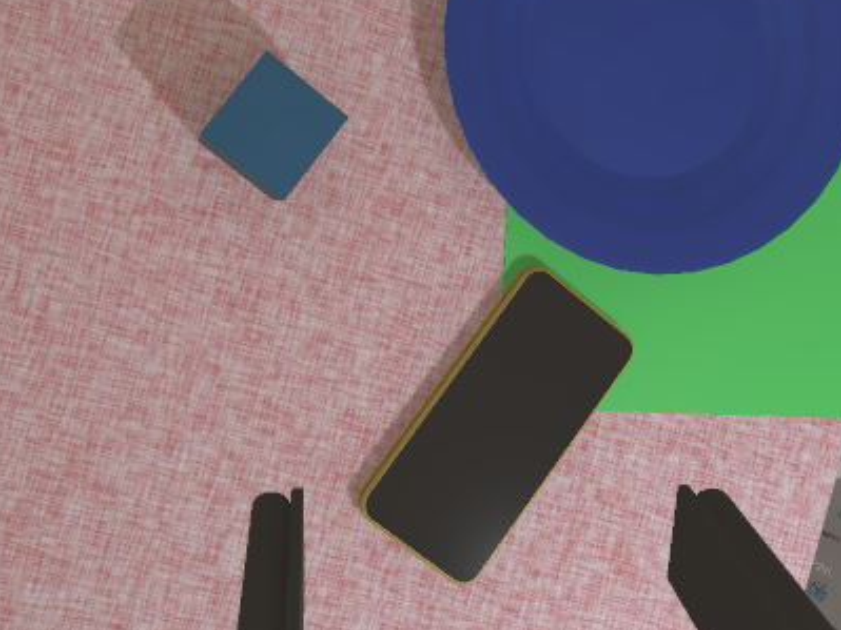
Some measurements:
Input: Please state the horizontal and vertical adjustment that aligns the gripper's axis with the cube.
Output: 5.5 cm to the left and 5.2 cm up
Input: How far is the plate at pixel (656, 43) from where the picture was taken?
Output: 43.7 cm
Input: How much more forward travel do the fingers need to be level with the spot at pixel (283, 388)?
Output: 21.8 cm
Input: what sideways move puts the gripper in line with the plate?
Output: 14.2 cm to the right
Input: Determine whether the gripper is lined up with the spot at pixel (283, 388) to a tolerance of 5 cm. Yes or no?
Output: No
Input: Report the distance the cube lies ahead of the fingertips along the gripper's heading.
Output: 20.5 cm
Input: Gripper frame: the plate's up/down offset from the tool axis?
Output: 8.2 cm up
